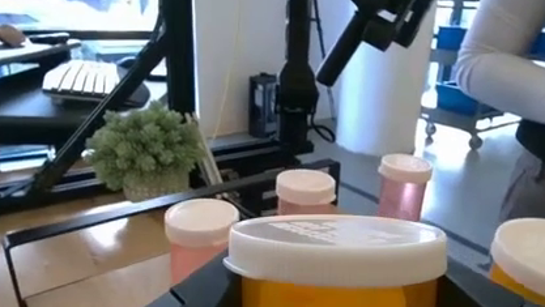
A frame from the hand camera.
Q1. Say how far the white cap located at x=333, y=263 is from pixel x=281, y=282. Reply in plain English.
A1. Just about 0.4 inches.

Q2. Say how far pixel x=526, y=255 is from pixel x=34, y=94. Reply in plain English.
A2. Just about 44.8 inches.

Q3. Say how far pixel x=408, y=281 is from pixel x=46, y=204. Reply in plain English.
A3. Just about 28.1 inches.

Q4. Say how far pixel x=424, y=4 is from pixel x=536, y=282. Reply in plain English.
A4. Just about 17.3 inches.

